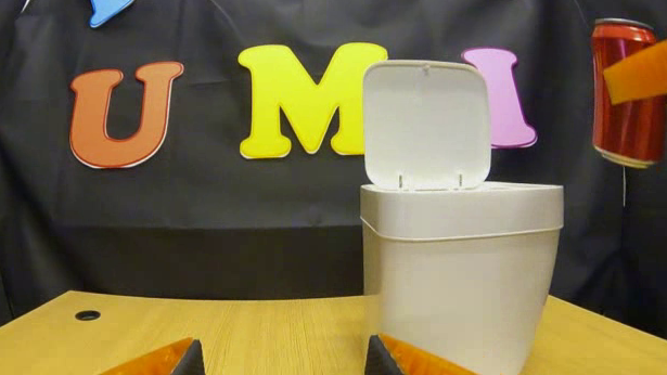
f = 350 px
For the small white bin @ <461, 279> versus the spot at pixel <538, 131>, the deeper object is the spot at pixel <538, 131>.
For the spot at pixel <277, 339> versus the spot at pixel <559, 246>, the deeper object is the spot at pixel <559, 246>.
For the spot at pixel <473, 306> versus the spot at pixel <457, 95>, the deeper object is the spot at pixel <457, 95>.
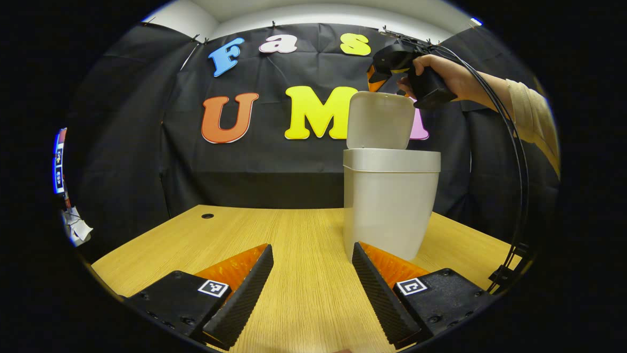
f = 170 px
For the desk @ <295, 237> versus the spot at pixel <337, 272>, the deeper object is the desk @ <295, 237>.
For the spot at pixel <342, 73> versus the spot at pixel <376, 223>, the deeper object is the spot at pixel <342, 73>.
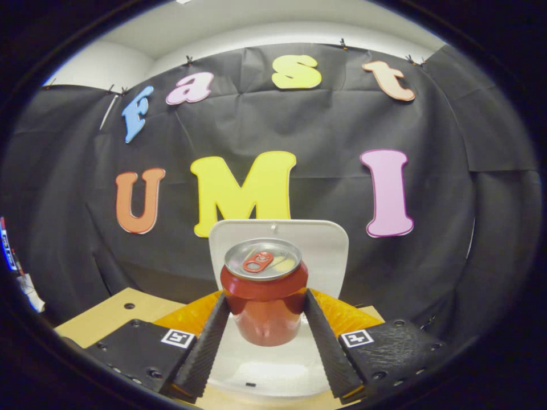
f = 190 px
For the spot at pixel <252, 204> versus the red pop can @ <264, 302>, the deeper object is the spot at pixel <252, 204>.
For the spot at pixel <346, 209> versus the spot at pixel <173, 324>, the deeper object is the spot at pixel <346, 209>.
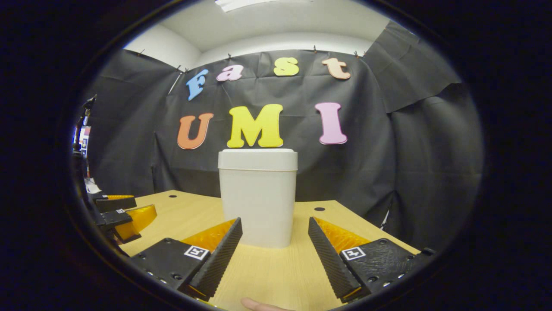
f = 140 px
For the spot at pixel <201, 105> versus the spot at pixel <358, 149>, the deeper object is the spot at pixel <201, 105>.
For the bin @ <257, 198> versus the spot at pixel <338, 212>, the deeper object is the spot at pixel <338, 212>.
